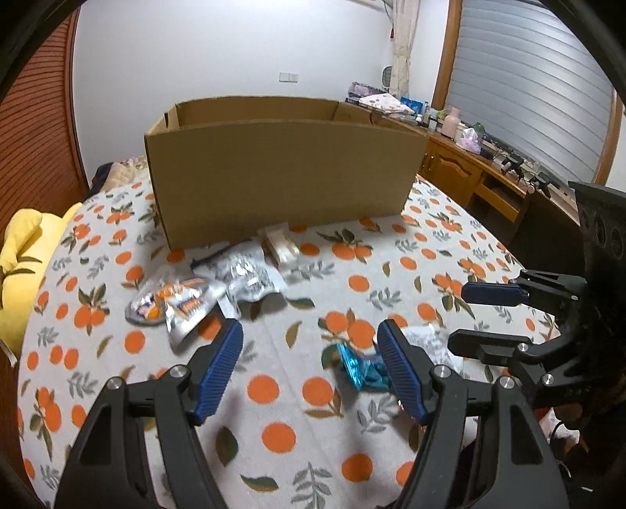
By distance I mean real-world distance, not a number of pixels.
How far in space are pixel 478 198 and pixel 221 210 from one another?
1485 millimetres

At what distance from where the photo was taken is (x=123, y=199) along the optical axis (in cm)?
27.9

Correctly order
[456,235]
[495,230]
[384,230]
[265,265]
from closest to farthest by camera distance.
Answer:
[265,265], [384,230], [456,235], [495,230]

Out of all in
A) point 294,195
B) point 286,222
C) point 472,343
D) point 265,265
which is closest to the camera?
point 472,343

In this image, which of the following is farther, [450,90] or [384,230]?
[450,90]

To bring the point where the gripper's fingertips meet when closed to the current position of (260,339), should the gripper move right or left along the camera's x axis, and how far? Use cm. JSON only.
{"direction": "left", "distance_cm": 3.7}

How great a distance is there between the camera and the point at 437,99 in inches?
57.12

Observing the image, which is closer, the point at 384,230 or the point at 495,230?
the point at 384,230

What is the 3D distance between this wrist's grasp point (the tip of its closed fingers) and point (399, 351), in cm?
5.6

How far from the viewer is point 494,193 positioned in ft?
3.241

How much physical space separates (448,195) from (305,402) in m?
1.518

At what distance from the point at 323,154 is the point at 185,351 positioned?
205mm

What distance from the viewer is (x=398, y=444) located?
0.117 meters

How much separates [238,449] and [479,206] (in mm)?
1640

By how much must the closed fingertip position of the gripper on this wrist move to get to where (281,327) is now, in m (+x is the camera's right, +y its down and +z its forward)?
(-0.023, 0.017, 0.046)

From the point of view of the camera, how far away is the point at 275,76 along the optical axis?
1597mm

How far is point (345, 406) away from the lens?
0.451 feet

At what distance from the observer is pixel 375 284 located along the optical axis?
0.223 m

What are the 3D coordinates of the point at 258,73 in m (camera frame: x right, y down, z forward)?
(-0.437, -1.558, 1.522)

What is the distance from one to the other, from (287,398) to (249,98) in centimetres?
42.0

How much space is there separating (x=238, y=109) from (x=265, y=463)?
0.450 meters

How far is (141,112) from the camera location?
4.249ft

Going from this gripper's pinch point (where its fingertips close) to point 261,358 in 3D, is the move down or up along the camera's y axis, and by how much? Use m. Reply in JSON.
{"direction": "down", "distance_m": 0.034}

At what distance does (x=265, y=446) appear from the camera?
11.1 cm

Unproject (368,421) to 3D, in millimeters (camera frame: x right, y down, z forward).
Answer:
(38, 107, 130)

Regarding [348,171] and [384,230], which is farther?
[384,230]

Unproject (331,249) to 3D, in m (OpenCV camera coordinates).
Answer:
(0.022, -0.011, 0.253)
